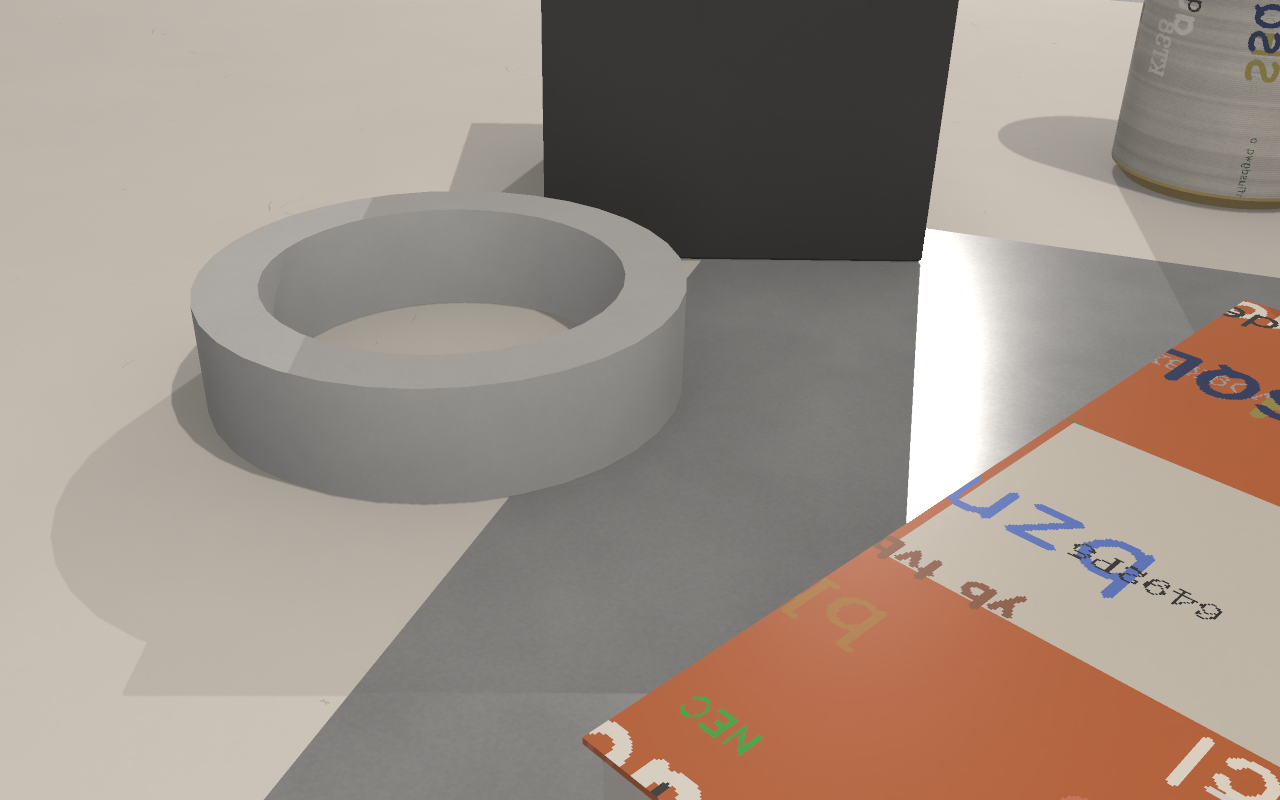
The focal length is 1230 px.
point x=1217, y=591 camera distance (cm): 16.8
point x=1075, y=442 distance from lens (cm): 20.2
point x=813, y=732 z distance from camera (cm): 14.3
